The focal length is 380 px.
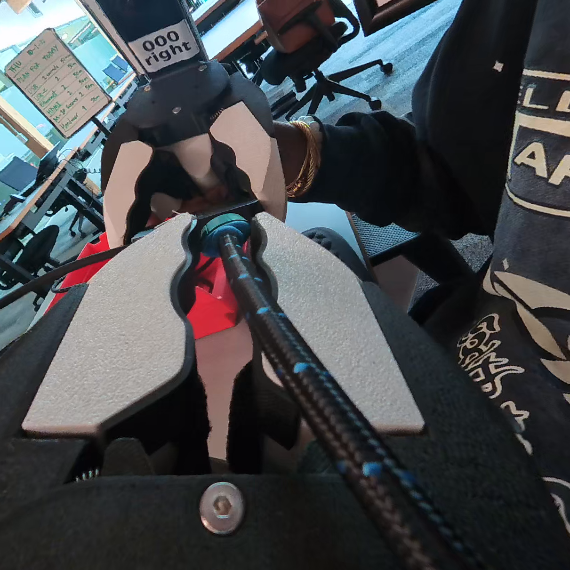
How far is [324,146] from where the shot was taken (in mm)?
325

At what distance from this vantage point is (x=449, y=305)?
35.2cm

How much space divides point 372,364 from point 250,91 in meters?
0.197

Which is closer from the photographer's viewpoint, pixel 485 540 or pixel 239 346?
pixel 485 540

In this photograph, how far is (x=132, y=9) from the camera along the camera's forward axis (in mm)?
188

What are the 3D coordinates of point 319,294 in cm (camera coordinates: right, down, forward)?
(0.7, 0.2, 9.3)

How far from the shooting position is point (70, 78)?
50.26 inches

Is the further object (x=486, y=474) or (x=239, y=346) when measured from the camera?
(x=239, y=346)

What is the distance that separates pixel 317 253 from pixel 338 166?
0.820ft

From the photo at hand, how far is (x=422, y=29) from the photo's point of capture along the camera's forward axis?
233.6cm

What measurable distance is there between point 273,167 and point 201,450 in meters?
0.257

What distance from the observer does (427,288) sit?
1.493 ft

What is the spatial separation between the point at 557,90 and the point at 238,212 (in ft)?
0.544

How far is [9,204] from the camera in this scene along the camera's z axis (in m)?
2.432

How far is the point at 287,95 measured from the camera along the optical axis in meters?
2.556

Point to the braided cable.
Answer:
(312, 372)

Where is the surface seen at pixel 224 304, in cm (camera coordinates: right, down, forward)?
(-6.5, 1.8, 39.2)
